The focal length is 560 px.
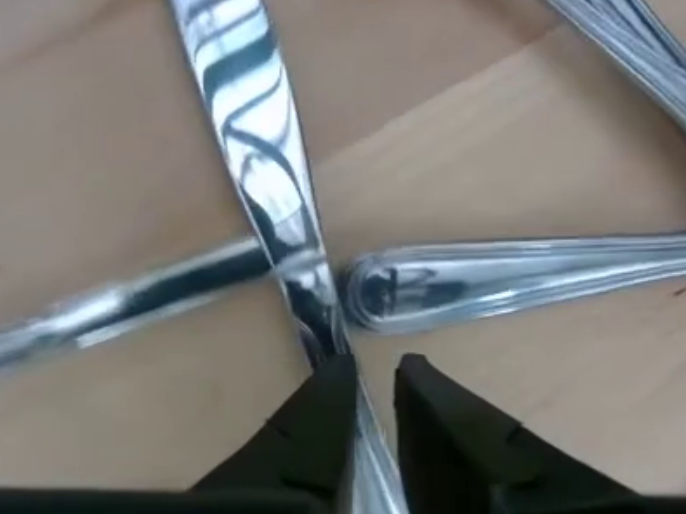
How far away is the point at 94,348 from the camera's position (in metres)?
0.115

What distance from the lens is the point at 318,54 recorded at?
0.130 meters

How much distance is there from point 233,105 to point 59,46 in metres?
0.037

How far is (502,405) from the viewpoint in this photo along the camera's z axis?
0.462 ft

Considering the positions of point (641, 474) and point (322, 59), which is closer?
point (322, 59)

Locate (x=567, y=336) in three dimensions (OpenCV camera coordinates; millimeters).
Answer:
(56, 20, 145)

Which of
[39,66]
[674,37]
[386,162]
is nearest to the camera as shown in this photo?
[39,66]

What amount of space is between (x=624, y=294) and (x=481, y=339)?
42 millimetres

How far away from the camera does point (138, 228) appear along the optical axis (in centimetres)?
11.6

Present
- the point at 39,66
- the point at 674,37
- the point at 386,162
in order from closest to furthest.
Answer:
the point at 39,66, the point at 386,162, the point at 674,37

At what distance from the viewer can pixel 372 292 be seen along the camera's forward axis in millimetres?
126

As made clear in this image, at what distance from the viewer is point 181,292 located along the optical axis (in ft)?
0.384

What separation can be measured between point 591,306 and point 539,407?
1.14 inches

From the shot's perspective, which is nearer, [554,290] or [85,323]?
[85,323]

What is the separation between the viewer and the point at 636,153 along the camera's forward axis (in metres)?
0.151

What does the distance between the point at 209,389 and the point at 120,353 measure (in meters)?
0.021

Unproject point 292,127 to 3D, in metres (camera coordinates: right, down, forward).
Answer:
(-0.011, -0.028, 0.123)

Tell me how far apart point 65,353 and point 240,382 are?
3.8cm

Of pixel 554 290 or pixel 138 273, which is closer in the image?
pixel 138 273

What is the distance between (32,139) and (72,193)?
1.4cm

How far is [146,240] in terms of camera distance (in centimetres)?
11.6

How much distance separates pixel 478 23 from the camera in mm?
140

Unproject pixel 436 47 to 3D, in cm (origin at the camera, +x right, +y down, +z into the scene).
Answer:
(2.2, -4.9, 13.7)
